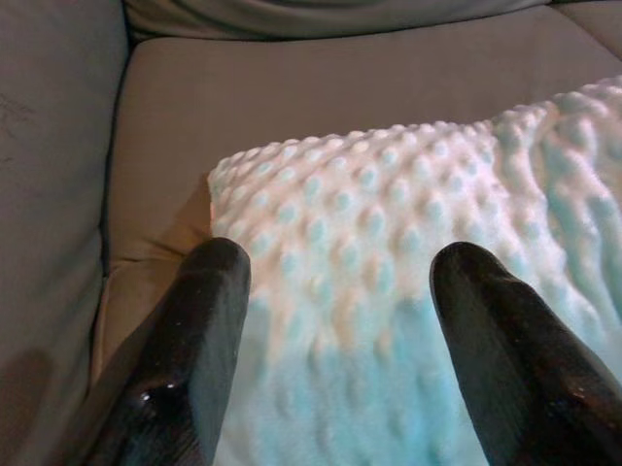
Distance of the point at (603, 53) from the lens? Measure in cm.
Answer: 43.9 centimeters
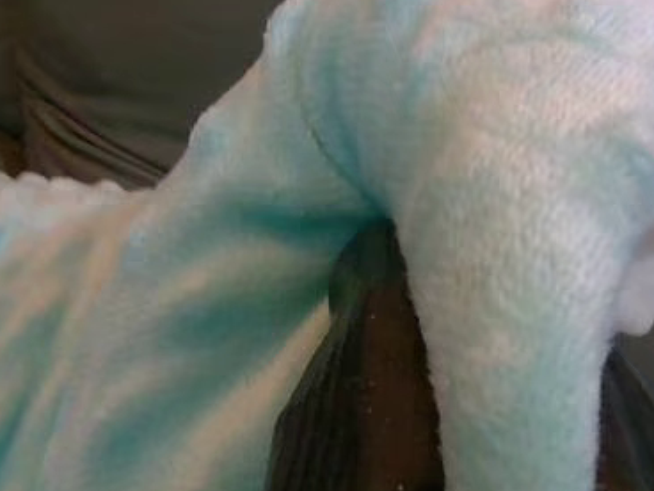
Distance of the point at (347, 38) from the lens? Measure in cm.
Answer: 9.6 centimeters
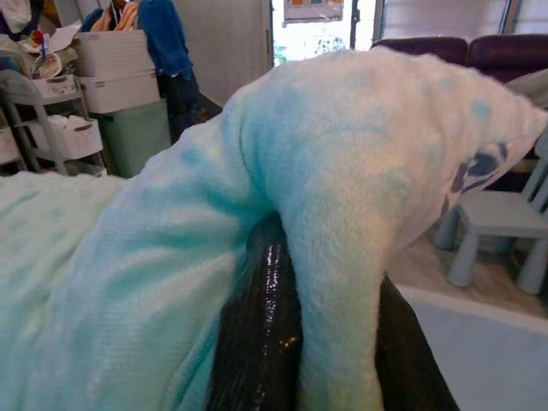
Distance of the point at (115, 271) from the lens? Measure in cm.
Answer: 9.2 centimeters
